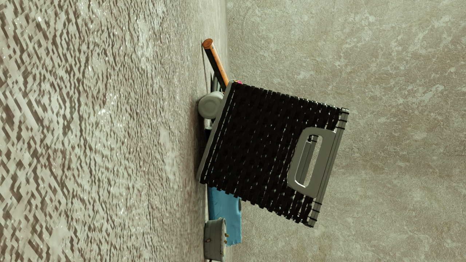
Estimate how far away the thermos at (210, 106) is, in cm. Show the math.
Opposite edges: (215, 91), (204, 118)
Actual span parallel to the image plane ≈ 7.3 cm
Apparent span = √((215 - 204)² + (118 - 91)²) = 29 px
Focal length ≈ 330 px
Distance from the camera = focal length × actual span / apparent span = 330 × 7.3 / 29 = 83.1 cm
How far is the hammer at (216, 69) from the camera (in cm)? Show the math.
Opposite edges: (211, 38), (222, 93)
Actual span parallel to the image plane ≈ 16.2 cm
Apparent span = √((222 - 211)² + (93 - 38)²) = 56 px
Distance from the camera = focal length × actual span / apparent span = 330 × 16.2 / 56 = 95.5 cm
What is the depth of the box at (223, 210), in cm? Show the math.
Opposite edges: (225, 193), (226, 245)
Actual span parallel to the image plane ≈ 14.4 cm
Apparent span = √((226 - 225)² + (245 - 193)²) = 52 px
Distance from the camera = focal length × actual span / apparent span = 330 × 14.4 / 52 = 91.4 cm
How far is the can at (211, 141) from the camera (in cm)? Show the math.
Opposite edges: (214, 125), (205, 153)
Actual span parallel to the image plane ≈ 7.9 cm
Apparent span = √((214 - 205)² + (153 - 125)²) = 29 px
Distance from the camera = focal length × actual span / apparent span = 330 × 7.9 / 29 = 89.9 cm
